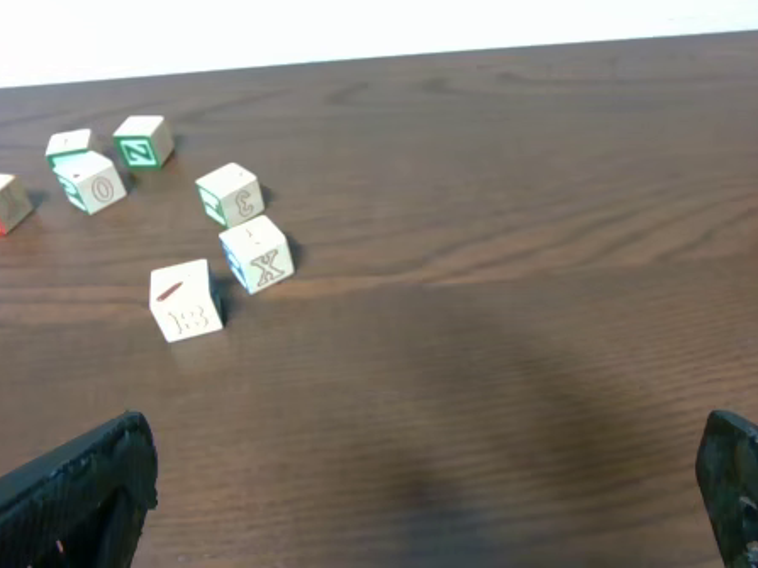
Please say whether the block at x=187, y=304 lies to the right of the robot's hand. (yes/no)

no

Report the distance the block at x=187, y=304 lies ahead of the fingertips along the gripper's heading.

18.1 centimetres

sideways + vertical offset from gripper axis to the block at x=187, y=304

12.2 centimetres left; 7.0 centimetres down

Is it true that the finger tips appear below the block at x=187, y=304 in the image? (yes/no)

yes

